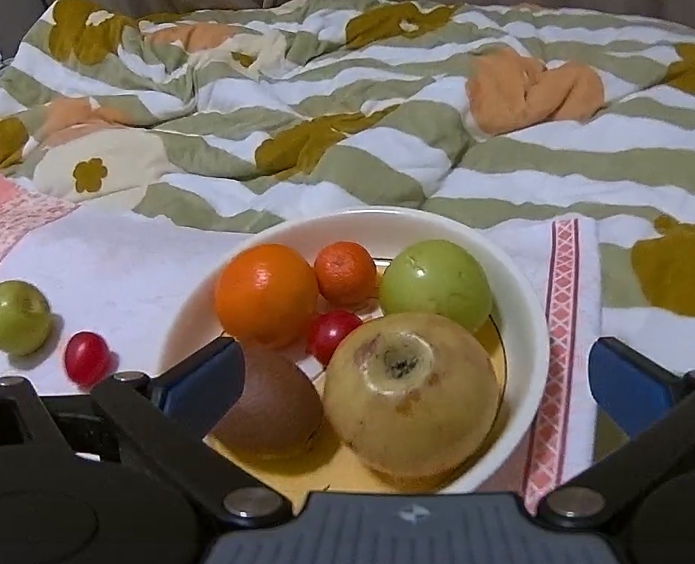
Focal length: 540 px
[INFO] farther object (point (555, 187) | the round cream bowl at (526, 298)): point (555, 187)
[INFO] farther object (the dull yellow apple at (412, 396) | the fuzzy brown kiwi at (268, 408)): fuzzy brown kiwi
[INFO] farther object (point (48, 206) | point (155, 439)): point (48, 206)
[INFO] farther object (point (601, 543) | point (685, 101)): point (685, 101)
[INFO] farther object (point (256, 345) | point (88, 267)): point (88, 267)
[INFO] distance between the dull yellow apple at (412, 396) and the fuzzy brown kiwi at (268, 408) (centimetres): 7.1
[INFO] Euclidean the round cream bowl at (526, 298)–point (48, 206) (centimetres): 48.7
